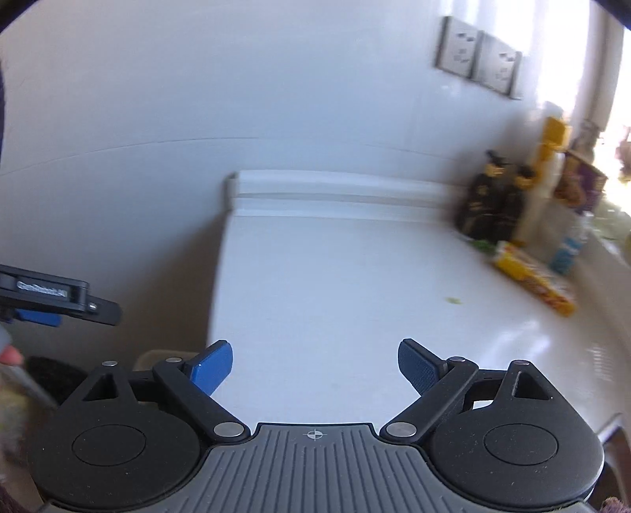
Query: Tell me which of point <248, 34> and point <190, 277> sits nearer to the lens.
Result: point <248, 34>
Query: What depth does the camera see point <328, 36> at?
Result: about 27.8 centimeters
Query: distance camera point <126, 150>
Result: about 32.6 centimeters
Query: i need the depth for point <398, 229>
Result: about 42.0 centimeters
Query: Let me know whether point <460, 104> is farther from the camera than 20 centimeters. (Y/N)
Result: Y
